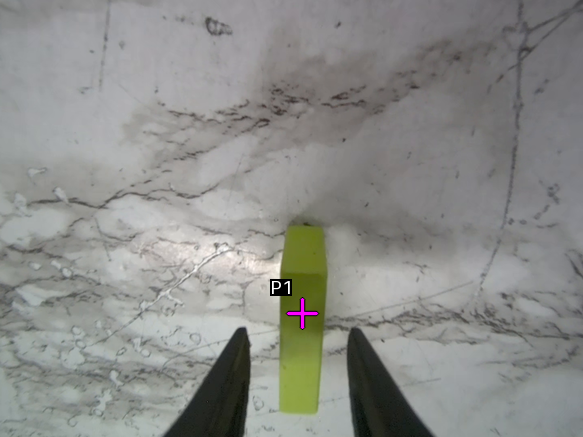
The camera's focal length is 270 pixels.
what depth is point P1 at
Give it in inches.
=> The camera is 3.5 inches from point P1.
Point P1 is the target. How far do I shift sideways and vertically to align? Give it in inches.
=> It needs 0.1 inches to the right and 0.6 inches up.
